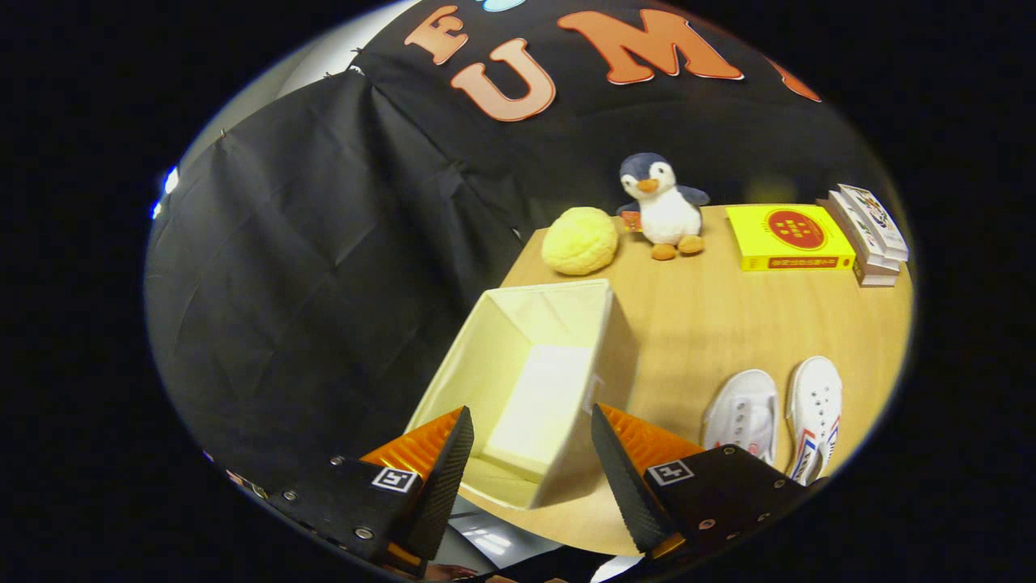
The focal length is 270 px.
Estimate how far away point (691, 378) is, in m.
0.289
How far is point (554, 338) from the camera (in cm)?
41.7
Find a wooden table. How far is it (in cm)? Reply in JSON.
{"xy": [697, 325], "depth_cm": 33.7}
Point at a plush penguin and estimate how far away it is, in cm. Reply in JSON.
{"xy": [661, 205], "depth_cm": 40.3}
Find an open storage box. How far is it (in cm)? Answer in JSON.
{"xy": [534, 380], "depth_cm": 41.4}
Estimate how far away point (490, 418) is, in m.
0.374
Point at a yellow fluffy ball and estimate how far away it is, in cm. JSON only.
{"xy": [579, 240], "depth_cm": 48.3}
